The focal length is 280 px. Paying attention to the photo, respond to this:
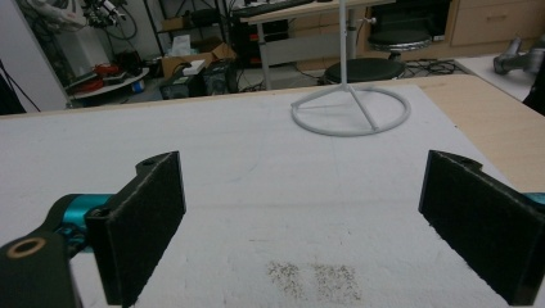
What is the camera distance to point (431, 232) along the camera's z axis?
176mm

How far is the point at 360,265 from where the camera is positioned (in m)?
0.164

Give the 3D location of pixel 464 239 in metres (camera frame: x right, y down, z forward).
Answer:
(0.054, 0.024, 0.078)

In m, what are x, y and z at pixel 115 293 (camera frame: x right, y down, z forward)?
(-0.038, 0.034, 0.067)

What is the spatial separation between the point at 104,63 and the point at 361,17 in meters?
2.401

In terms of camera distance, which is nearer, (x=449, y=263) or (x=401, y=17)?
(x=449, y=263)

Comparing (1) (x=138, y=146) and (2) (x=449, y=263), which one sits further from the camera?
(1) (x=138, y=146)

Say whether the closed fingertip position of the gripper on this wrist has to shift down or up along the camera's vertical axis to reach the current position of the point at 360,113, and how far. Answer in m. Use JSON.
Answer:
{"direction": "up", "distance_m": 0.053}

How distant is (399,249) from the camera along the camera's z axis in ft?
0.553

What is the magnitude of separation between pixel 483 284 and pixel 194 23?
10.370ft

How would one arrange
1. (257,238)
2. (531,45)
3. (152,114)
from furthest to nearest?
(531,45) → (152,114) → (257,238)

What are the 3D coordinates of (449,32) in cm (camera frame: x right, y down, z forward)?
(150.4, -102.8, 235.5)

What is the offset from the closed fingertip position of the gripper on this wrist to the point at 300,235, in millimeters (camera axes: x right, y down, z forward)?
(10, 49, 75)

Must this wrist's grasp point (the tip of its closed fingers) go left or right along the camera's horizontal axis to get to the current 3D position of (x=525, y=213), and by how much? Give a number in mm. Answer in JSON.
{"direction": "right", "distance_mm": 46}

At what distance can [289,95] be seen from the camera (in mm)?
401

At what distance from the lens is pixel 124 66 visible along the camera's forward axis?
287.5 centimetres

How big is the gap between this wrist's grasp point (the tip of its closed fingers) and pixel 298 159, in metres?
0.152

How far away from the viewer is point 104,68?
2.627 metres

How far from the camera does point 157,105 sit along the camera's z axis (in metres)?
0.435

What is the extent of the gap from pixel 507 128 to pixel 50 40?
3047 mm

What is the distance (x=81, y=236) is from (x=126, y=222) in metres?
0.011

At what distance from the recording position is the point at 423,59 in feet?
8.192

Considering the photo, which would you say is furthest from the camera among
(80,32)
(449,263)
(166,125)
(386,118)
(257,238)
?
(80,32)

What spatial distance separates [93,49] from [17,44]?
32.05 inches

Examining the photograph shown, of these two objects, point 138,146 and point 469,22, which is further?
point 469,22

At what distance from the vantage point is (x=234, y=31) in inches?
107.06

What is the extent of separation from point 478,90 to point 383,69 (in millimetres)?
808
